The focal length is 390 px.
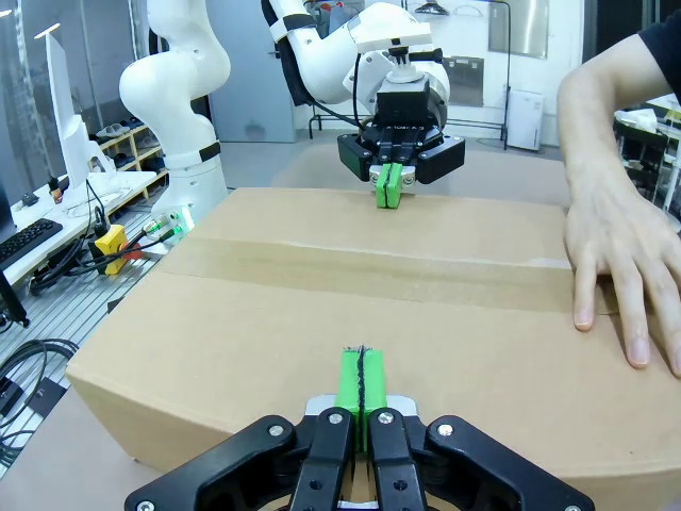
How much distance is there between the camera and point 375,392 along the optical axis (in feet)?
0.386

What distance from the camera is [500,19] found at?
2987mm

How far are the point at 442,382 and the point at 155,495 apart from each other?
128mm

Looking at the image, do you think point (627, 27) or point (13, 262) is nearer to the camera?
point (13, 262)

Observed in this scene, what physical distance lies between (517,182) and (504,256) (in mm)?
441

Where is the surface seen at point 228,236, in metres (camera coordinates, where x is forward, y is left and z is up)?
(0.287, 0.086, 0.021)

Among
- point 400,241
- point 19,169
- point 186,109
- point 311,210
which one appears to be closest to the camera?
point 400,241

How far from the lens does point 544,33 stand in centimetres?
292.7

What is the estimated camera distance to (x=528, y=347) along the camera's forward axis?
0.564 ft

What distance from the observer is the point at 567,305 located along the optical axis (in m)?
0.196

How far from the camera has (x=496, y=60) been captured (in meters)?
3.239

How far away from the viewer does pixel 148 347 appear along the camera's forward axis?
18.9 centimetres

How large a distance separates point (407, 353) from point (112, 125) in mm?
3411

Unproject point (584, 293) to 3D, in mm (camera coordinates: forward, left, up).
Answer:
(188, -138, -16)

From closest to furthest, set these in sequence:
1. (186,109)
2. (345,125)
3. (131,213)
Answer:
(186,109) < (131,213) < (345,125)

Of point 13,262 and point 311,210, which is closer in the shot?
point 311,210

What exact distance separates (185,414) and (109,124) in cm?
347.9

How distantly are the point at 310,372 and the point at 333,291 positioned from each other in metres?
0.061

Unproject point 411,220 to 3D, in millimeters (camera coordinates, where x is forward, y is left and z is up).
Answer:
(290, -53, 33)

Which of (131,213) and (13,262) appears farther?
(131,213)

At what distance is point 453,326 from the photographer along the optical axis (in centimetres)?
18.9

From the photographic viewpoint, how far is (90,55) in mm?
2312

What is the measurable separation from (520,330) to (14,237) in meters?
1.066
